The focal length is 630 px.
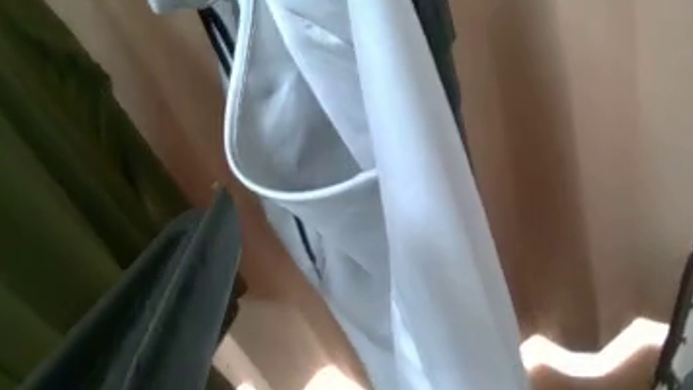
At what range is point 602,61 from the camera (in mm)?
722

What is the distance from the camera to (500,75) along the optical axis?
734 millimetres

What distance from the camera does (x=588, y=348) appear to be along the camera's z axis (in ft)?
3.173

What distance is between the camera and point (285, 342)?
1.003 m

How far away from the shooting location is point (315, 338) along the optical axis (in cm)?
99.8

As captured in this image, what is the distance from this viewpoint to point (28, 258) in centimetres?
52.2

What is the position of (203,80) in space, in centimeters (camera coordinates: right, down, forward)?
(-15.7, -12.7, 75.0)

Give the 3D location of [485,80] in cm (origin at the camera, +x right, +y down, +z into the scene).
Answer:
(16.3, -13.3, 74.0)

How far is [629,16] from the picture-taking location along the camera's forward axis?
68.4cm

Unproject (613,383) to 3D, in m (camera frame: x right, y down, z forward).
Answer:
(0.416, 0.293, 0.924)

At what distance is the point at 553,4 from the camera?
68.6cm

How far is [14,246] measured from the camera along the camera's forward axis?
20.29 inches
